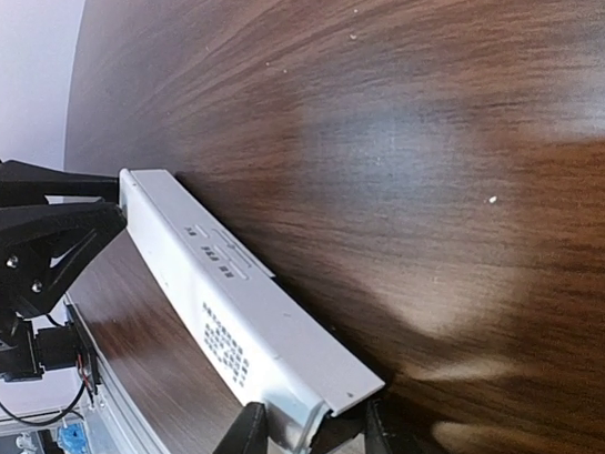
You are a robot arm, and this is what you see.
**Question:** Would you say the spot at (497, 71) is behind the spot at (60, 121), depth-wise, from the camera's view? (yes/no)
**Answer:** No

**Question:** Which one's further back, the spot at (106, 188) or the spot at (484, 187)?
**Answer:** The spot at (106, 188)

**Question:** What depth does the camera see the spot at (521, 324) at? Answer in metres.
**Answer:** 0.068 m

**Question:** Distance of the spot at (38, 2) from the lens? Answer in metres.
**Answer:** 0.503 m

**Question:** Depth estimate for the spot at (487, 131), please. Answer in metres.
**Answer:** 0.072 m

**Question:** How far apart, point to point, are the spot at (60, 121) and the spot at (106, 188)? Answer in metres.
**Answer:** 0.538 m

**Question:** what is distance between the spot at (521, 324) and the spot at (497, 71)
Answer in metres.
**Answer:** 0.054 m

**Question:** Please determine how far apart the spot at (38, 2) and the spot at (487, 131) are. Answer in metres.
**Answer:** 0.803 m

